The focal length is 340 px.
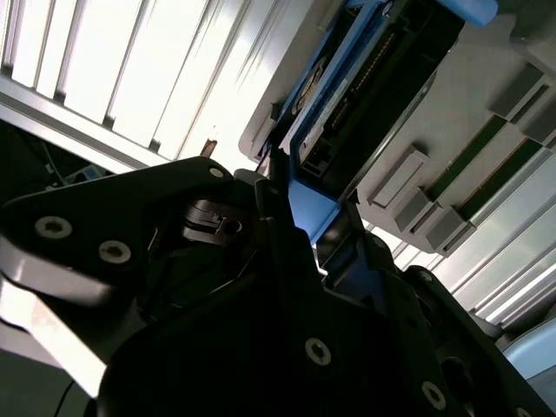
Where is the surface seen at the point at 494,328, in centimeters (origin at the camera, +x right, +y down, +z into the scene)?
(23.9, 13.4, 37.2)

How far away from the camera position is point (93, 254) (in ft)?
0.213

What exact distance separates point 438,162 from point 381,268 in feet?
0.653

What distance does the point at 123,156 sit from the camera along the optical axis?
0.951 ft

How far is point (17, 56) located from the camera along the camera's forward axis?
9.88 inches

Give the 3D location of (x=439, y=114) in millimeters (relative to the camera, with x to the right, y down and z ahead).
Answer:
(121, -69, 253)

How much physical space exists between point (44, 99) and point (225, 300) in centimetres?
27.5

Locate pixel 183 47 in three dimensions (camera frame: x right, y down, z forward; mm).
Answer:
(-67, -114, 245)

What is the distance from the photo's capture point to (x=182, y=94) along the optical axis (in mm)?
262

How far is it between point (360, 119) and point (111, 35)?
0.686 feet

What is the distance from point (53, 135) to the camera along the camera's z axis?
0.279 metres

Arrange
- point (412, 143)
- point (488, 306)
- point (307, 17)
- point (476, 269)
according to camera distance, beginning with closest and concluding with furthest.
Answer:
point (307, 17) < point (412, 143) < point (476, 269) < point (488, 306)

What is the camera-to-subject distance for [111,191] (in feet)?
0.271

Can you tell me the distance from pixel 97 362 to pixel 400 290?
7.5 centimetres

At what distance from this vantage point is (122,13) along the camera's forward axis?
9.26 inches

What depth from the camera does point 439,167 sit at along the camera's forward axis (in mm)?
274

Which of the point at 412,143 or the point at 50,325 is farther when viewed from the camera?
the point at 412,143

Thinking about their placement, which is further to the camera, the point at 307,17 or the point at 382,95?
the point at 307,17

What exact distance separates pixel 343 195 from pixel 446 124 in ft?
0.559

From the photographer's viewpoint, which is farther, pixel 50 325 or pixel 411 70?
pixel 411 70

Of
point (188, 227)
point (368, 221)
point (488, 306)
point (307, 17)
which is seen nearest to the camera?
point (188, 227)

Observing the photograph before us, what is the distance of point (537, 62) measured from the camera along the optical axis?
11.9cm

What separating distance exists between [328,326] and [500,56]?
25.2cm
